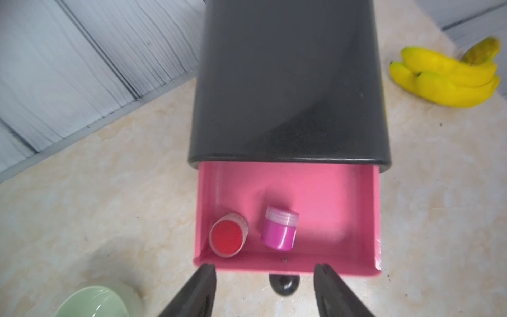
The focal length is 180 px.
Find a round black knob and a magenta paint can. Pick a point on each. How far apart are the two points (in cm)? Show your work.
Round black knob: at (284, 284), depth ≈ 16.6 cm
Magenta paint can: at (280, 221), depth ≈ 16.4 cm
Difference in the image plane ≈ 5.5 cm
Depth difference = 16.6 - 16.4 = 0.2 cm
Straight-line distance = √(difference in the image plane² + depth difference²) = √(5.5² + 0.2²) = 5.5 cm
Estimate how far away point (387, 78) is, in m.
0.358
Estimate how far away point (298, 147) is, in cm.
14.6
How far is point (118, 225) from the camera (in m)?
0.317
